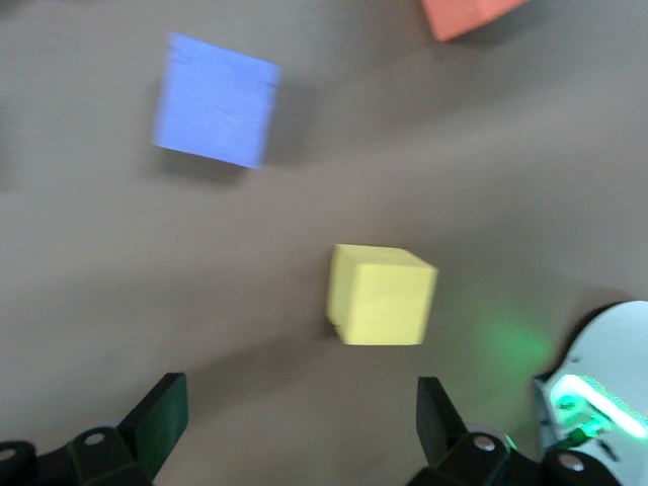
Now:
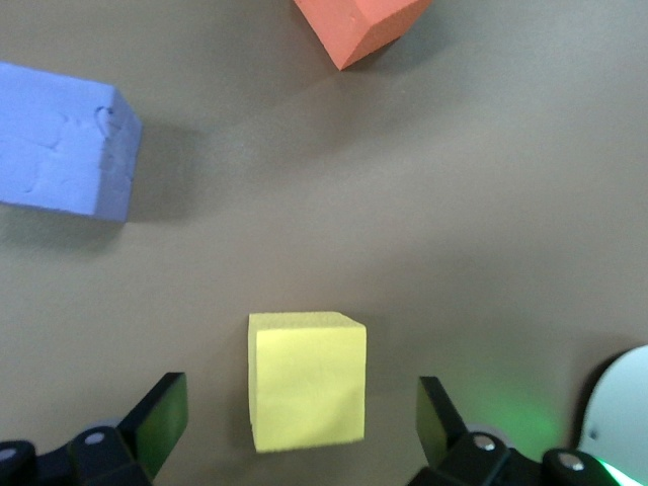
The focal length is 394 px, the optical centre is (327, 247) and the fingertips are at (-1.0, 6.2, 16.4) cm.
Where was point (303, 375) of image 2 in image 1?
[385, 298]
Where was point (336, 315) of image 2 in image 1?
[405, 253]
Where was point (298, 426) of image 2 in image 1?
[376, 332]
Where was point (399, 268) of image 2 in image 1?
[456, 219]
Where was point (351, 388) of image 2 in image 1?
[416, 310]
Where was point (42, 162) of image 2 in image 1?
[222, 125]
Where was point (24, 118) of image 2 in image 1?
[212, 89]
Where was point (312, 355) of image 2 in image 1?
[393, 285]
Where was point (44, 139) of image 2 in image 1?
[224, 106]
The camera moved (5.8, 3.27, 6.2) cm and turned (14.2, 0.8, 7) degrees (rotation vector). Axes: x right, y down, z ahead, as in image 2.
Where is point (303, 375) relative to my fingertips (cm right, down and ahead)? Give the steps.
Match in image 1: (385, 298)
Lens distortion: small
With the camera's turn undone = (385, 298) rotated by (-14.2, -0.8, -7) degrees = (395, 394)
Disparity in x = 395 - 303 = 92 px
Pixels from centre = 395 - 327 = 68 px
Depth = (focal length * move right - pixels from centre * move ahead) / disparity = (394 * 5.8 - 68 * 6.2) / 92 = (2285.2 - 421.6) / 92 = 1863.6 / 92 = 20.3 cm
Right of the camera = (x - centre x) * depth / focal length = (303 - 327) * 20.3 / 394 = -1.2 cm
Down from the camera = (y - centre y) * depth / focal length = (375 - 247) * 20.3 / 394 = 6.6 cm
From the fingertips = (right, down, depth) - fingertips = (-1.2, 6.6, 20.3) - (-1.0, 6.2, 16.4) = (-0.2, 0.4, 3.9) cm
Would the fingertips close on that exact spot? no
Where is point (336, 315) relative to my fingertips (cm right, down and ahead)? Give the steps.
Match in image 1: (405, 253)
Lens distortion: small
With the camera's turn undone = (405, 253) rotated by (-14.2, -0.8, -7) degrees = (408, 343)
Disparity in x = 408 - 336 = 72 px
Pixels from centre = 408 - 327 = 81 px
Depth = (focal length * move right - pixels from centre * move ahead) / disparity = (394 * 5.8 - 81 * 6.2) / 72 = (2285.2 - 502.2) / 72 = 1783 / 72 = 24.8 cm
Right of the camera = (x - centre x) * depth / focal length = (336 - 327) * 24.8 / 394 = 0.6 cm
Down from the camera = (y - centre y) * depth / focal length = (315 - 247) * 24.8 / 394 = 4.3 cm
From the fingertips = (right, down, depth) - fingertips = (0.6, 4.3, 24.8) - (-1.0, 6.2, 16.4) = (1.6, -1.9, 8.4) cm
Would the fingertips close on that exact spot? no
